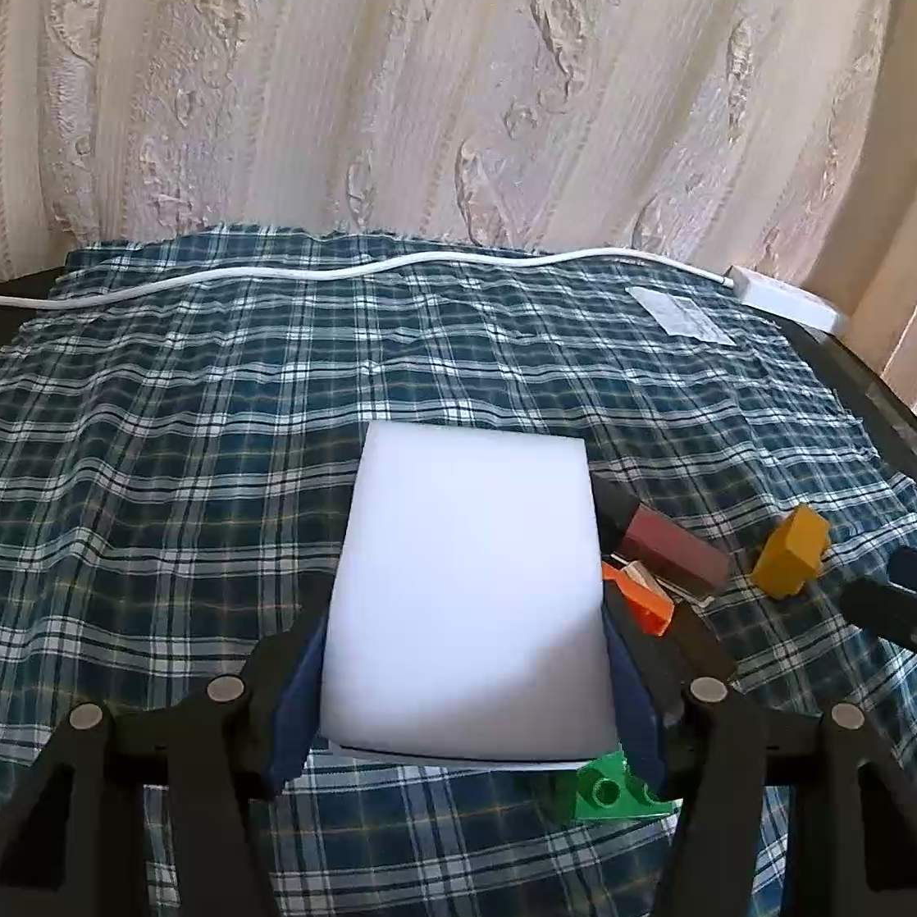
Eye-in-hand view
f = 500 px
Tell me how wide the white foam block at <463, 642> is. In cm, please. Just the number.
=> 5.7
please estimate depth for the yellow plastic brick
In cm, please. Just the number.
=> 17.5
